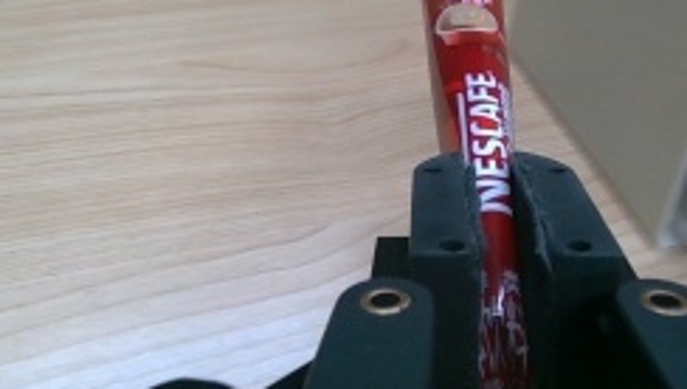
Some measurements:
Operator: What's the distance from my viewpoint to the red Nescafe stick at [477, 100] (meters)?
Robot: 0.111 m.
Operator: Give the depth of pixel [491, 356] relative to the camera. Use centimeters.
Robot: 7.8 cm.
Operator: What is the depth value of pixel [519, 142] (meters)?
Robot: 0.244 m.
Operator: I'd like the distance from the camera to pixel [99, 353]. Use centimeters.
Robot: 17.7 cm.
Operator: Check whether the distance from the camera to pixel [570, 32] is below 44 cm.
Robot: Yes.
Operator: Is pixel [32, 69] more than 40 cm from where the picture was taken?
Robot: No.
